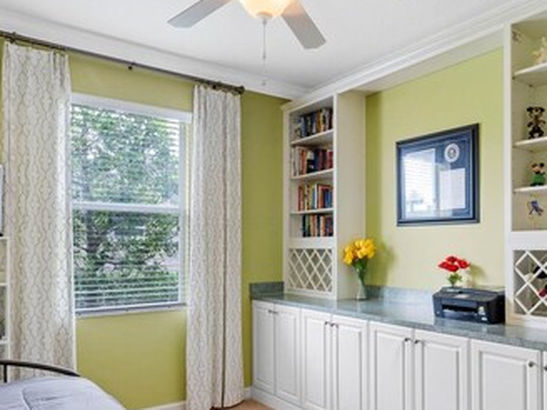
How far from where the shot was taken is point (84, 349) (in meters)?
3.75

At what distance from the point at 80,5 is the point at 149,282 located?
1.95 m

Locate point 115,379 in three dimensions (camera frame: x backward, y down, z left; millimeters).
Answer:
(-3829, 1289, 1121)

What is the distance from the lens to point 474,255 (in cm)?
312

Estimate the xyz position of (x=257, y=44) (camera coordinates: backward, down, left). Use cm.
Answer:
(-369, -113, 8)

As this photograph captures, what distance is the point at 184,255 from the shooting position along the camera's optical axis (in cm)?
419

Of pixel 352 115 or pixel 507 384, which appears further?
pixel 352 115

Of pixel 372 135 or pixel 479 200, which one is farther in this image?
pixel 372 135

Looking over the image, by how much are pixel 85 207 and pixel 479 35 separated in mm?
2926

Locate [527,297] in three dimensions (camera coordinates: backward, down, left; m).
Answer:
(-2.53, 0.51, -1.41)

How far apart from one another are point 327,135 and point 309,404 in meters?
2.15

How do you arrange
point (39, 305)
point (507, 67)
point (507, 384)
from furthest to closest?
point (39, 305) → point (507, 67) → point (507, 384)

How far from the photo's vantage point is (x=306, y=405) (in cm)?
362

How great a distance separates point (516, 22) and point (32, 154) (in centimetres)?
306

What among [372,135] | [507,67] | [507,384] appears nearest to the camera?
[507,384]

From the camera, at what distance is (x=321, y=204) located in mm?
4257

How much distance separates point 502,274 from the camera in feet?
9.60

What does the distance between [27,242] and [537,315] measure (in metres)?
3.12

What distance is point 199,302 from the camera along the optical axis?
158 inches

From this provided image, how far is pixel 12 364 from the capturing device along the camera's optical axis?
283 centimetres

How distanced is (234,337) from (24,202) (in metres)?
1.78

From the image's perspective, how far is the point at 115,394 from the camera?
3.81 meters

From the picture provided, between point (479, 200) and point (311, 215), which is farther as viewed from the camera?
point (311, 215)
